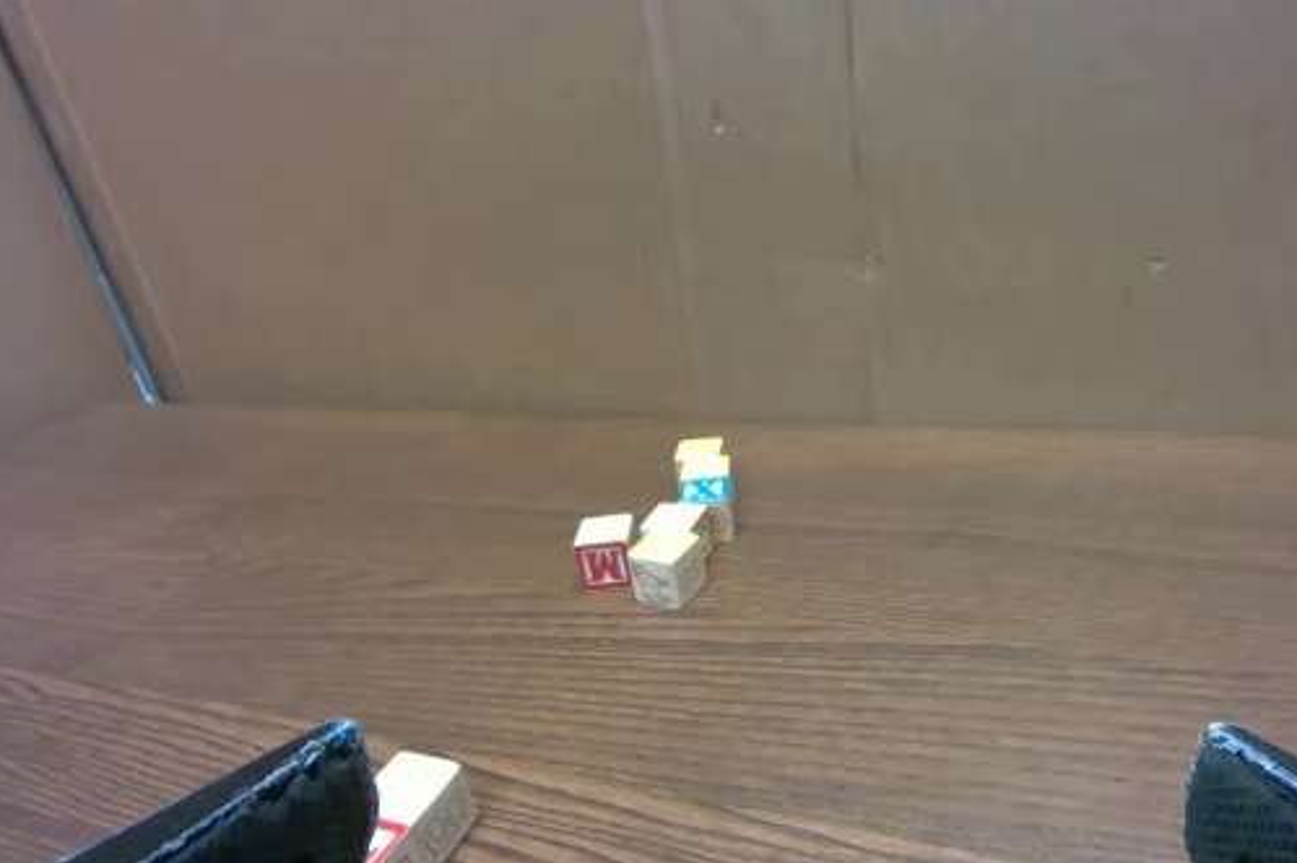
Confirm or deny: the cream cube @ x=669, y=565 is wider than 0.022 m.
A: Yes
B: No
A

